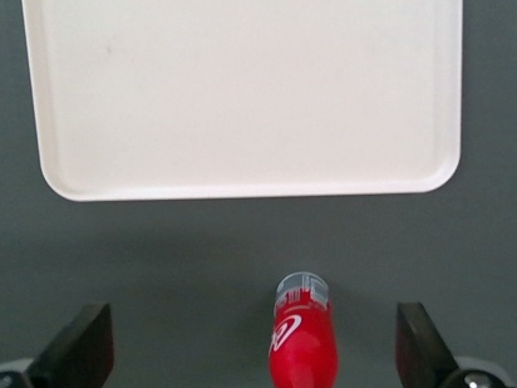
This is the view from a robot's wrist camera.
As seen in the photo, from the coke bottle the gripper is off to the left.
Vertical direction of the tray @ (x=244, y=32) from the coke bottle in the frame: up
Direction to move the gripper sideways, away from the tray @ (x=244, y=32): right.
